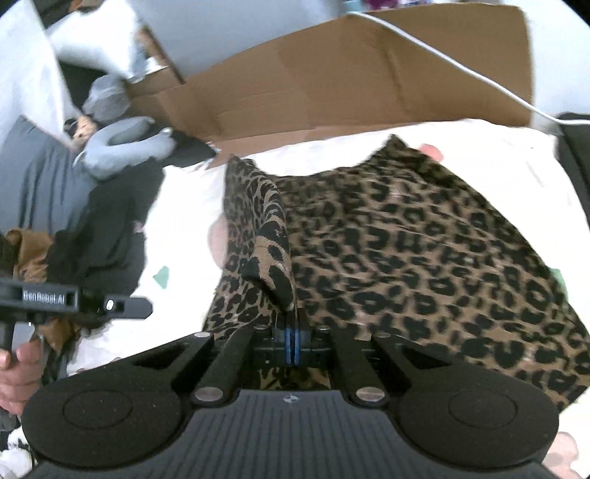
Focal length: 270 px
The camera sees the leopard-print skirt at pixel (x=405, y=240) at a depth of 275 mm.
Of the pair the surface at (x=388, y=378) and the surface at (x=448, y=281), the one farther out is the surface at (x=448, y=281).
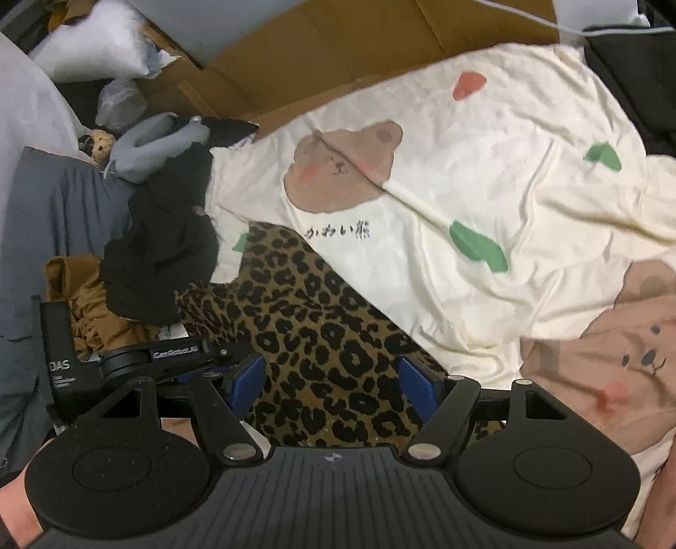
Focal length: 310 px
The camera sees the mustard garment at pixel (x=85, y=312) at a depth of 491 mm.
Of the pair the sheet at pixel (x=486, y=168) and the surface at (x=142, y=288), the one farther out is the surface at (x=142, y=288).
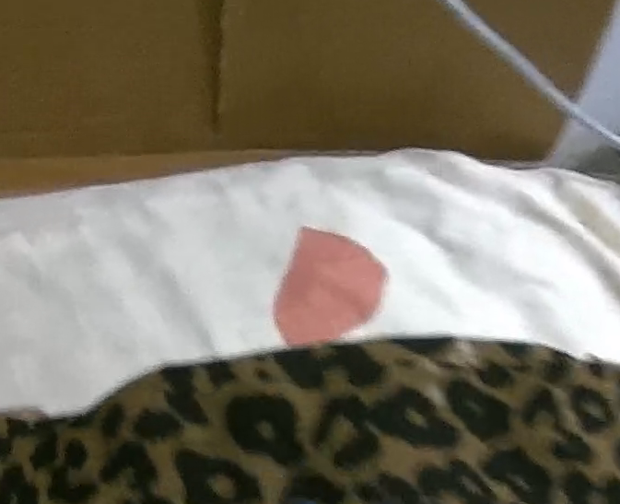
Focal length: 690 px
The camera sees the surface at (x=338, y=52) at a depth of 392 mm.
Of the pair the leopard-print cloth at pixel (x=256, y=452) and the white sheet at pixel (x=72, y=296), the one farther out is the white sheet.
